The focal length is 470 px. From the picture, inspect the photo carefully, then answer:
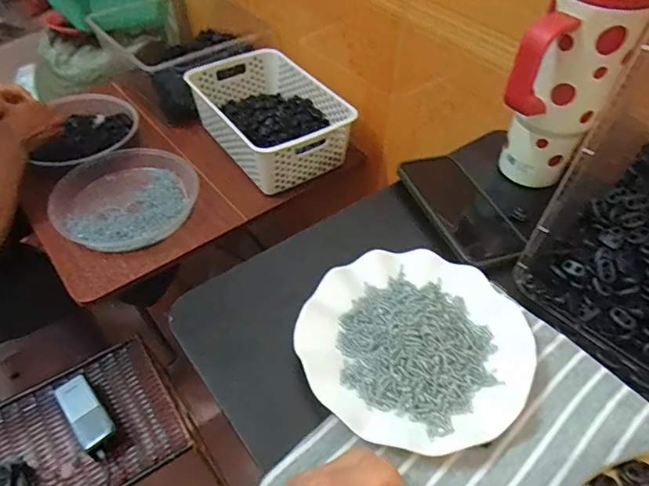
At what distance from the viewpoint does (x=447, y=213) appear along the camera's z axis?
2.195 ft

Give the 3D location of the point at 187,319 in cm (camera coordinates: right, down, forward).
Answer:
(-12.6, 7.1, 43.6)

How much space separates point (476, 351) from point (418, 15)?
50.9cm

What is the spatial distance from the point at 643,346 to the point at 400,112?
0.534 metres

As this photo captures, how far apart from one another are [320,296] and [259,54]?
0.741 m

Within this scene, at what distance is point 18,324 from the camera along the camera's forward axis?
0.883 meters

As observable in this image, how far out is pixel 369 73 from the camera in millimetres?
829

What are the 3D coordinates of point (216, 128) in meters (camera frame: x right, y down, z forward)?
(-0.205, -0.218, 0.896)

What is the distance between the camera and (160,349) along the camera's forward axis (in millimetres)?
1106

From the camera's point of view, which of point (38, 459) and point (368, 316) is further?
point (38, 459)

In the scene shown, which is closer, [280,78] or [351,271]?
[351,271]

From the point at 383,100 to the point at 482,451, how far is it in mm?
626

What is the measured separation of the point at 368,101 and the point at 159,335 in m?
0.731

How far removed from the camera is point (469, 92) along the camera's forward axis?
2.267ft

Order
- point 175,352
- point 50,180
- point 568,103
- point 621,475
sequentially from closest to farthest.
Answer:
point 621,475, point 568,103, point 50,180, point 175,352

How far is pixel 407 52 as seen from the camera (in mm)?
741

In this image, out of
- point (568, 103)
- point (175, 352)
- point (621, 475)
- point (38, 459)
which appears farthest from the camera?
point (175, 352)

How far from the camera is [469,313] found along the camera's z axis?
418 millimetres

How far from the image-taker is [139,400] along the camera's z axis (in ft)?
2.682

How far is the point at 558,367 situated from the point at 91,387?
72.5 centimetres

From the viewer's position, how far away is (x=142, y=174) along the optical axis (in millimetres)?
884

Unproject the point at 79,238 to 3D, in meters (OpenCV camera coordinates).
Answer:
(-0.391, -0.007, 0.753)

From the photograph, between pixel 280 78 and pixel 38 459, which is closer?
pixel 38 459
